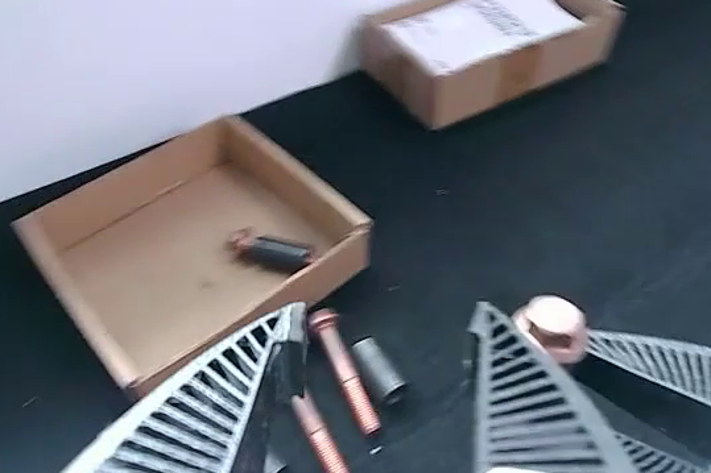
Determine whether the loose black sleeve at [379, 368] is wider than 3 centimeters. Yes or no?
no
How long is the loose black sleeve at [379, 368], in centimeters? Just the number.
3.8
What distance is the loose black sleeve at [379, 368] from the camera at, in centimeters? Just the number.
31.8
